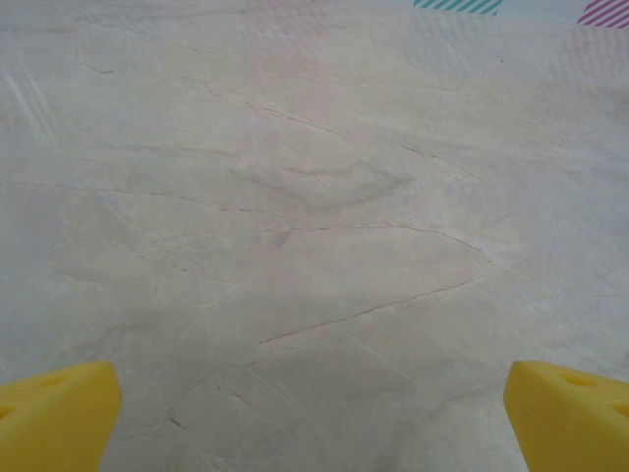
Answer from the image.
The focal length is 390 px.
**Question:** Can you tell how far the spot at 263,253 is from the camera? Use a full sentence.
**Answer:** From the lens, the spot at 263,253 is about 7.0 inches away.

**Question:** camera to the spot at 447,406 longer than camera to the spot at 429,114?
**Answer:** No.

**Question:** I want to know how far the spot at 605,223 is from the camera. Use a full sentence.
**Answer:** The spot at 605,223 appears at a camera distance of 8.4 inches.

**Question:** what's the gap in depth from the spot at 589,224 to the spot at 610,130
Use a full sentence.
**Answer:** The offset in depth of the spot at 610,130 relative to the spot at 589,224 is 2.3 inches.

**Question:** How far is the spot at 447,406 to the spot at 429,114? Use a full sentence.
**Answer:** Measured in 3D, the distance from the spot at 447,406 to the spot at 429,114 is 7.4 inches.

